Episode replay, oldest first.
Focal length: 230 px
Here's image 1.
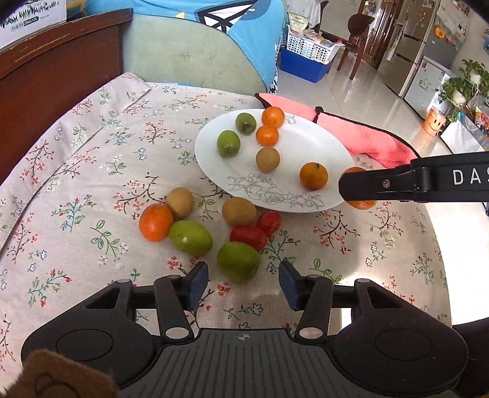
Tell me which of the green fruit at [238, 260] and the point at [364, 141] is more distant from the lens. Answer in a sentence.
From the camera's viewpoint, the farther of the green fruit at [238, 260] and the point at [364, 141] is the point at [364, 141].
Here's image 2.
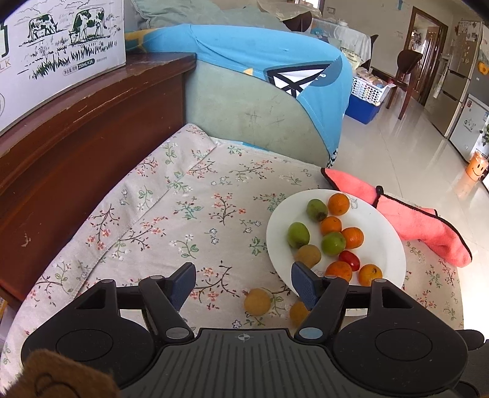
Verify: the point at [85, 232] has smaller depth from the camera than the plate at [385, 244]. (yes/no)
yes
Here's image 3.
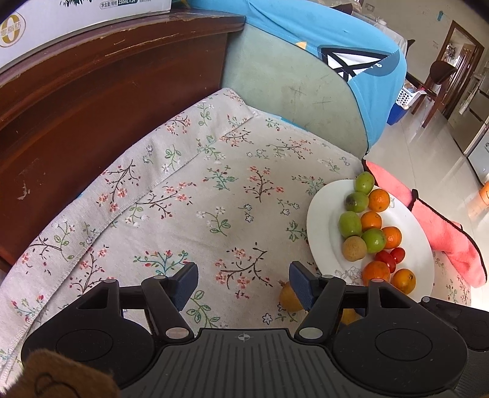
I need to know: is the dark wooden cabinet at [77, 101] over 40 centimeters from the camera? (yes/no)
no
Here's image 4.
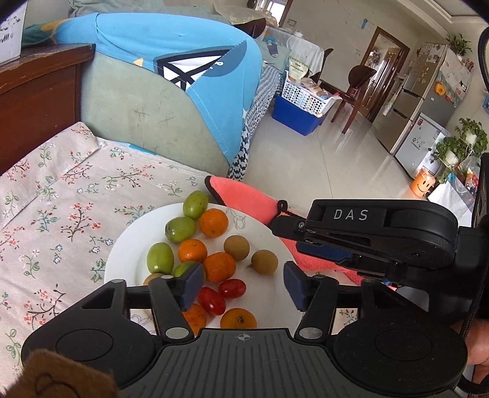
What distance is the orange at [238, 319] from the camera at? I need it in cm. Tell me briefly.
The depth at the orange at [238, 319] is 17.6 centimeters.
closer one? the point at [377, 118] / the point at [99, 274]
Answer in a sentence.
When the point at [377, 118] and the point at [99, 274] are compared by distance to the camera, the closer is the point at [99, 274].
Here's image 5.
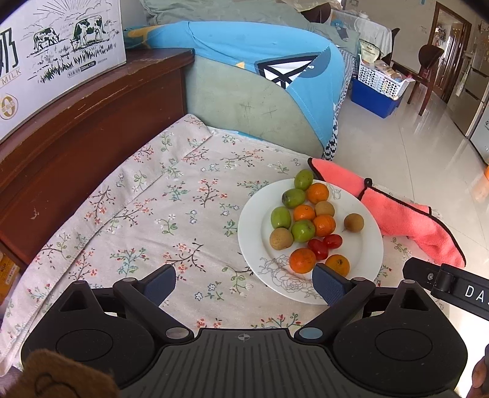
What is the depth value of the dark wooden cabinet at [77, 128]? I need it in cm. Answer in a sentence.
The camera is separated from the dark wooden cabinet at [77, 128] by 23.1 centimeters.
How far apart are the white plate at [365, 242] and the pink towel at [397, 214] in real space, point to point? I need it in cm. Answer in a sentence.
The distance from the white plate at [365, 242] to the pink towel at [397, 214] is 8.3 centimeters.
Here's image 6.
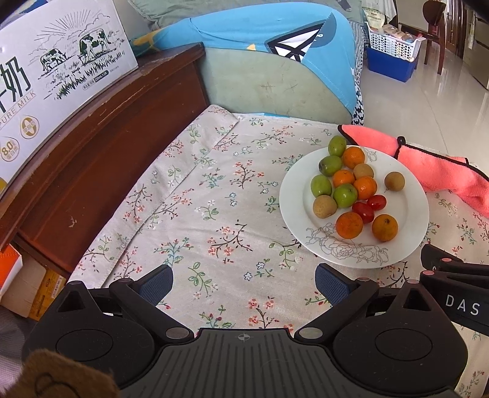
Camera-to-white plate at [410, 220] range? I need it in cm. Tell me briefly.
The white plate at [410, 220] sits 22.9 centimeters from the camera.
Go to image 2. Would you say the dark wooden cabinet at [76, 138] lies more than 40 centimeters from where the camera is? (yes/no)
no
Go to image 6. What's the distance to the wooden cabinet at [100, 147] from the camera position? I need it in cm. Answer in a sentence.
The range from the camera to the wooden cabinet at [100, 147] is 26.3 centimeters.
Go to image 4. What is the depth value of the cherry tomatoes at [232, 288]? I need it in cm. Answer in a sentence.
The image puts the cherry tomatoes at [232, 288] at a depth of 20.8 centimeters.
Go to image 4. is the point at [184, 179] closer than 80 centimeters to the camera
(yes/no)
yes
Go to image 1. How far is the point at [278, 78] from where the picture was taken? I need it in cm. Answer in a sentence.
The distance between the lens and the point at [278, 78] is 143.3 centimeters.
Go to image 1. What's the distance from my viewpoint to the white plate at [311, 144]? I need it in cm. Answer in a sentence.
The distance between the lens and the white plate at [311, 144] is 30.6 centimeters.
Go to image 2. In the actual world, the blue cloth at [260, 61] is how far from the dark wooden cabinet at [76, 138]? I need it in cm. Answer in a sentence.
The vector from the blue cloth at [260, 61] to the dark wooden cabinet at [76, 138] has a length of 30.9 centimeters.
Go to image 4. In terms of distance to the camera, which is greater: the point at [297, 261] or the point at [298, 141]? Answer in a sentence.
In terms of distance to the camera, between the point at [297, 261] and the point at [298, 141] the larger belongs to the point at [298, 141].
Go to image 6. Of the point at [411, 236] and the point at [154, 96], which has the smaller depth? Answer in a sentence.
The nearer to the camera, of the point at [411, 236] and the point at [154, 96], is the point at [411, 236].
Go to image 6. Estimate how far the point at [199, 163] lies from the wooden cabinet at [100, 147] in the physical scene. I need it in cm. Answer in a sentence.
Measured in 3D, the distance from the wooden cabinet at [100, 147] to the point at [199, 163] is 17.7 centimeters.
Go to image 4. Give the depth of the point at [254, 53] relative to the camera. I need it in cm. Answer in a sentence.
The z-distance from the camera to the point at [254, 53] is 26.7 centimeters.
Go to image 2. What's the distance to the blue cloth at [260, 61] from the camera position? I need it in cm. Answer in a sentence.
The distance between the lens and the blue cloth at [260, 61] is 33.1 centimeters.
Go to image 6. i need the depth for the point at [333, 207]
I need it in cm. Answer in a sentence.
The distance between the lens and the point at [333, 207] is 25.4 centimeters.
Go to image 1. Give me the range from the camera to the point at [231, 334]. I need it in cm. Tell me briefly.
The point at [231, 334] is at a depth of 6.1 centimeters.
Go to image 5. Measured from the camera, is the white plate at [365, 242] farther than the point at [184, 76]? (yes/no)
no
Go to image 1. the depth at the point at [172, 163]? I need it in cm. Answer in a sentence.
The estimated depth of the point at [172, 163] from the camera is 24.7 centimeters.
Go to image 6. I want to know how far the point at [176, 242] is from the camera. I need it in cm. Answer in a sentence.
The point at [176, 242] appears at a camera distance of 29.1 centimeters.
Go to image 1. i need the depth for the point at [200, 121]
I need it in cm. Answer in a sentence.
Looking through the camera, the point at [200, 121] is about 32.0 centimeters away.
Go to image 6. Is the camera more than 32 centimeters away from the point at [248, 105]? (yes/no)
yes
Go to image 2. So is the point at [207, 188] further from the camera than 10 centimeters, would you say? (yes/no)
yes
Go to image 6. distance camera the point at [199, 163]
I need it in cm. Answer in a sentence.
The z-distance from the camera to the point at [199, 163] is 39.2 centimeters.
